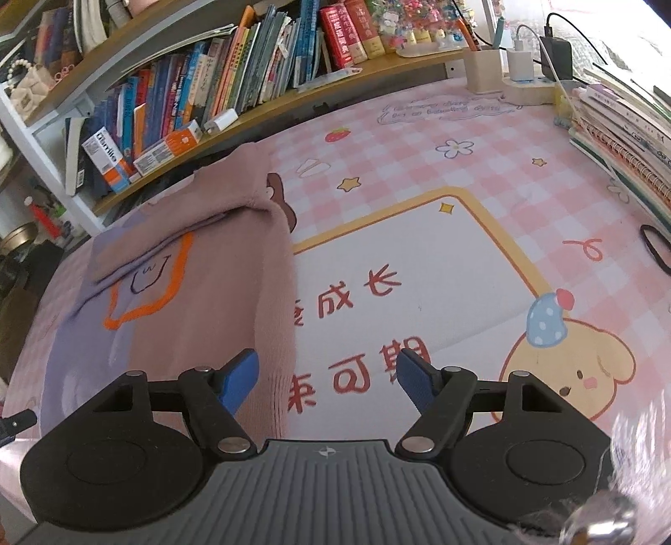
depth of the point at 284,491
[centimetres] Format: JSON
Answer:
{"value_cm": 4.3}
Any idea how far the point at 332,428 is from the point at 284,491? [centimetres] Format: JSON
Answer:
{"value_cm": 13.3}
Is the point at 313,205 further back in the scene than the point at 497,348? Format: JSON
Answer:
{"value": true}
